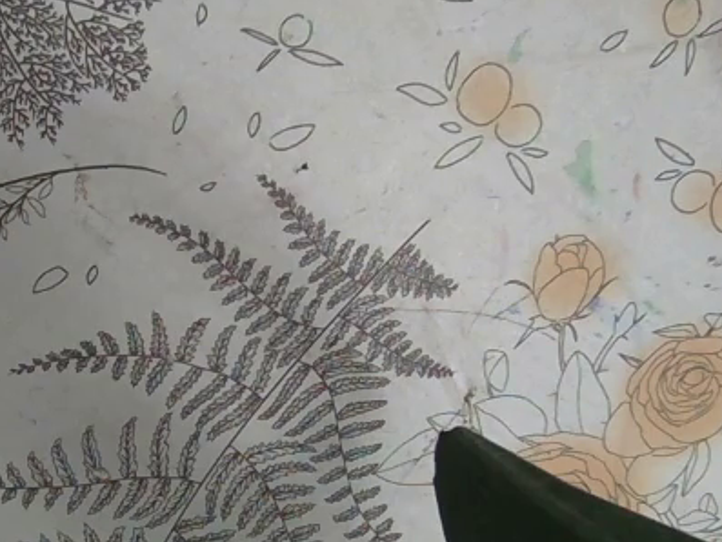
3D distance between point (197, 451) and point (581, 37) ... 120 mm.
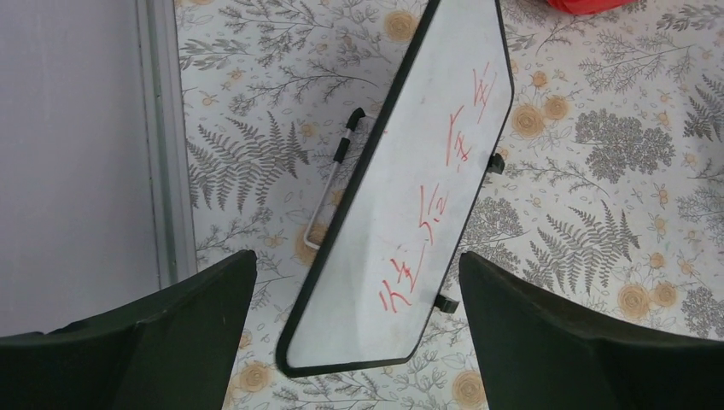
3D distance between point (263, 348) and point (232, 72) ... 288 mm.
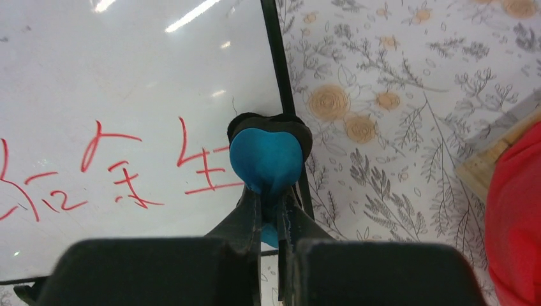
3D distance between point (256, 109) and point (277, 29) ... 37 mm.
